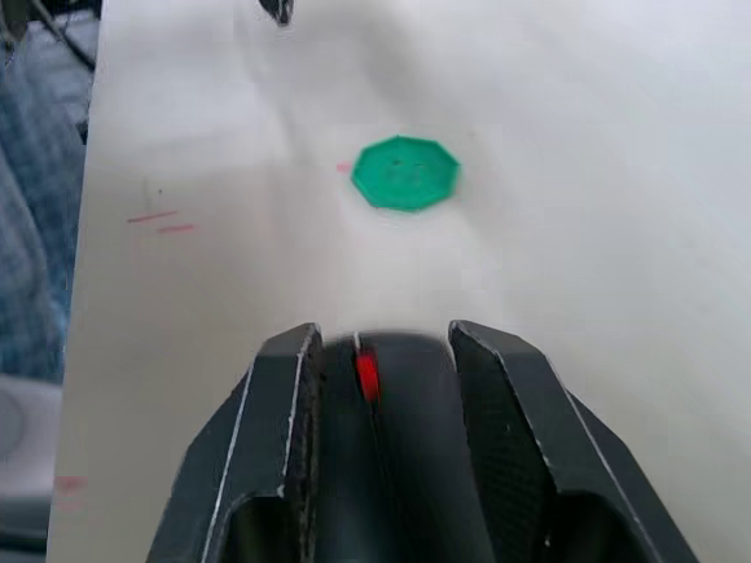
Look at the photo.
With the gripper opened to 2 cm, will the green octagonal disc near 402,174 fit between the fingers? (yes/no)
no
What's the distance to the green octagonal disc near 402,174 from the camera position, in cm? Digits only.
23.3
